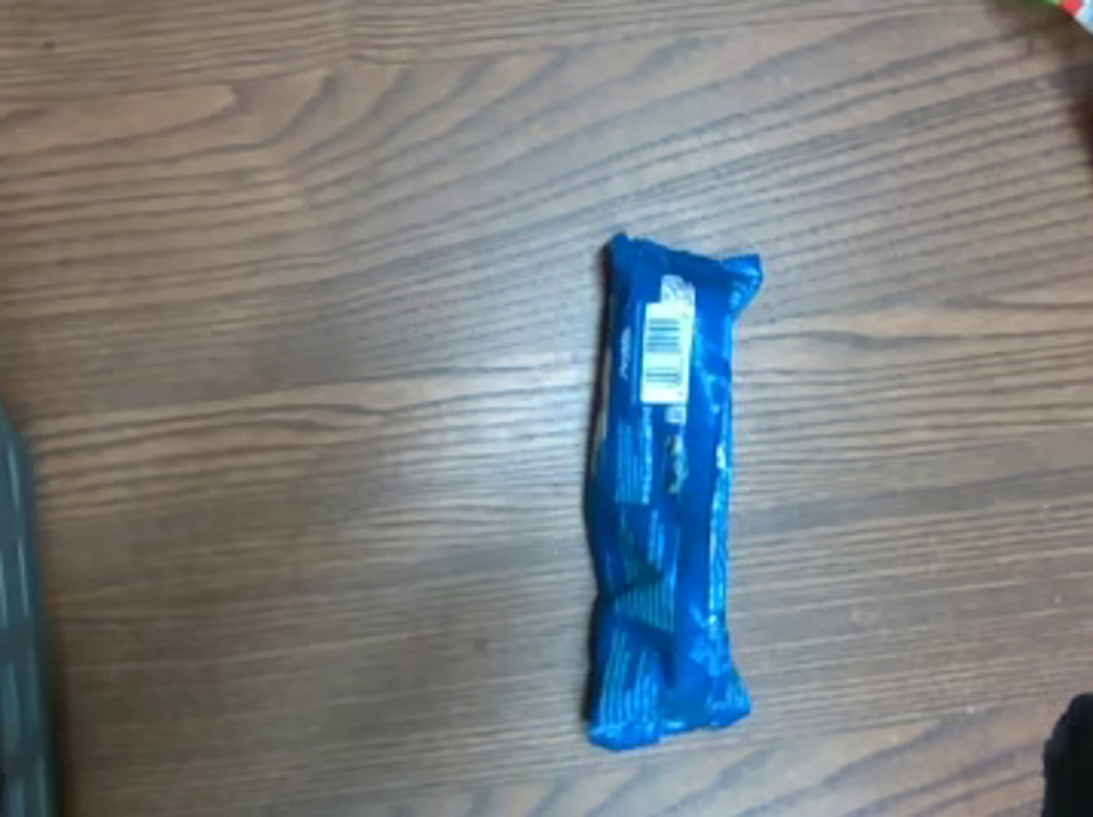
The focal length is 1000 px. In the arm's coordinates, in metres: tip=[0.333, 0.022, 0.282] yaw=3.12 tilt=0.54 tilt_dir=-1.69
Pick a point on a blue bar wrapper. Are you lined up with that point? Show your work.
Blue bar wrapper: at (665, 686)
Going straight down, the gripper lands at: (459, 545)
Gap right in the picture ≈ 0.077 m
Gap up in the picture ≈ -0.049 m
Picture right, in the arm's axes = (cos(yaw), sin(yaw)) = (cos(3.12), sin(3.12)) = (-1.000, 0.022)
Picture up, in the arm's axes = (-sin(yaw), cos(yaw)) = (-0.022, -1.000)
Move = gap right × picture right + gap up × picture up = 0.077 × (-1.000, 0.022) + (-0.049) × (-0.022, -1.000) = (-0.076, 0.051) m
Goal = tip + move = (0.333, 0.022) + (-0.076, 0.051) = (0.257, 0.073) m
Length of the move = √((-0.076)² + 0.051²) = 0.092 m
Lined up (within 0.02 m)? 0.092 ≥ 0.02, so no
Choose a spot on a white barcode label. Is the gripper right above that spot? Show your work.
White barcode label: at (665, 316)
Going straight down, the gripper lands at: (459, 545)
Gap right in the picture ≈ 0.074 m
Gap up in the picture ≈ 0.087 m
Picture right, in the arm's axes = (cos(yaw), sin(yaw)) = (cos(3.12), sin(3.12)) = (-1.000, 0.022)
Picture up, in the arm's axes = (-sin(yaw), cos(yaw)) = (-0.022, -1.000)
Move = gap right × picture right + gap up × picture up = 0.074 × (-1.000, 0.022) + 0.087 × (-0.022, -1.000) = (-0.076, -0.085) m
Goal = tip + move = (0.333, 0.022) + (-0.076, -0.085) = (0.257, -0.063) m
Length of the move = √((-0.076)² + (-0.085)²) = 0.114 m
Lined up (within 0.02 m)? 0.114 ≥ 0.02, so no
